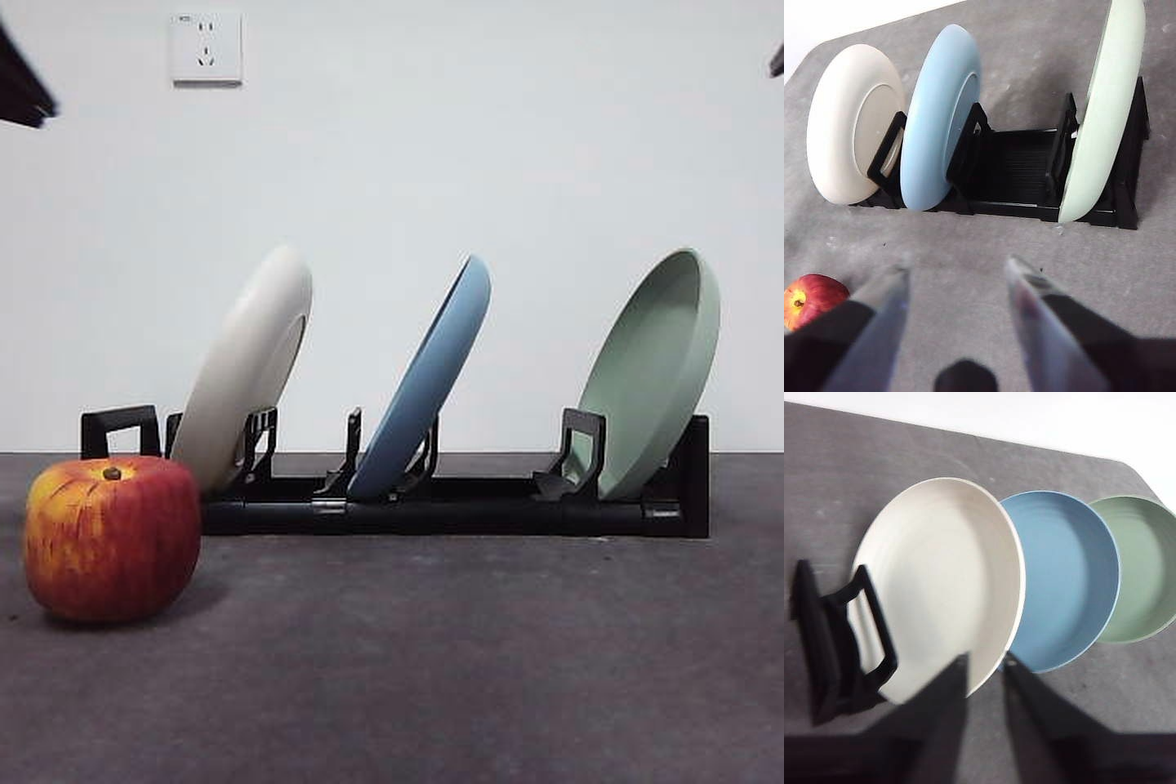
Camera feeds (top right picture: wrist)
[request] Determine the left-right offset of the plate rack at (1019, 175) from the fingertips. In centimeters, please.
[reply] Right 7.1 centimeters
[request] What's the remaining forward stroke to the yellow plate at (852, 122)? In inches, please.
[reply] 11.9 inches
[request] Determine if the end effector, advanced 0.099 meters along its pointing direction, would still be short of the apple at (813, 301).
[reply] Yes
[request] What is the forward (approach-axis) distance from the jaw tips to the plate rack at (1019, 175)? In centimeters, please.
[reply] 29.9 centimeters
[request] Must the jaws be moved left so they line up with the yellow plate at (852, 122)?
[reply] Yes
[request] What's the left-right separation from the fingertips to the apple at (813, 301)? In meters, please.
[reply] Left 0.161 meters
